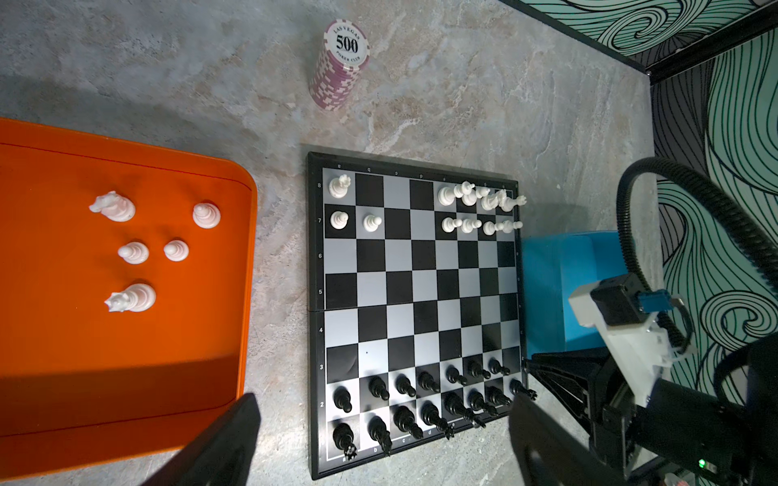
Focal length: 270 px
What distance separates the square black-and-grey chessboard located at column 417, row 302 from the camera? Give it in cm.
29.9
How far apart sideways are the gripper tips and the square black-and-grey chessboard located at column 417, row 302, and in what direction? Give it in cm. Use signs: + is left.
-4.0
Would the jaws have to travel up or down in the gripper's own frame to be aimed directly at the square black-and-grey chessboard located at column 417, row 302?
down
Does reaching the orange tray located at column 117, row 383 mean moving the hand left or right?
left
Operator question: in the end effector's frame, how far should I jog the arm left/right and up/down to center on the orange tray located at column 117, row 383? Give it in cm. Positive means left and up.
[19.8, -8.8]
